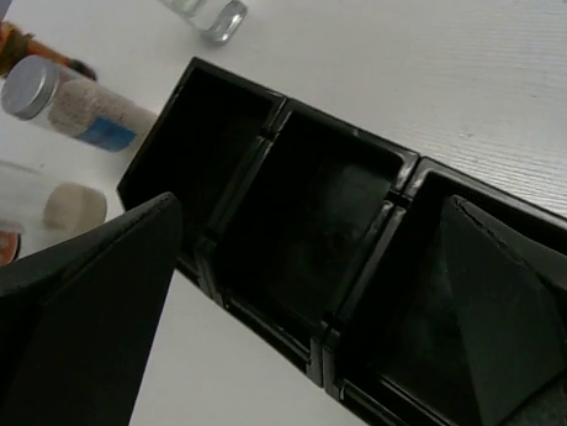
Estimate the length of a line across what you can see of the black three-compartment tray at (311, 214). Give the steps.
Physical span ~ 17.6 cm
Edge pixels: (296, 365), (393, 144)
Span in pixels = sqrt((393 - 296)**2 + (365 - 144)**2) = 241 px
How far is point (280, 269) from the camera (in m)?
0.43
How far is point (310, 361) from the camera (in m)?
0.34
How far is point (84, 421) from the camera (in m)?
0.09
